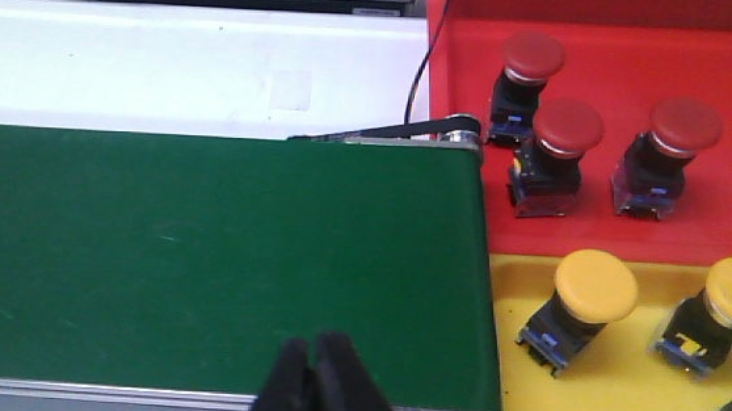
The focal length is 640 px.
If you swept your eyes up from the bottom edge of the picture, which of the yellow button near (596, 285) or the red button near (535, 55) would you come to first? the yellow button
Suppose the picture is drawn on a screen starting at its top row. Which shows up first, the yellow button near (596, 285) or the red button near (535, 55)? the red button
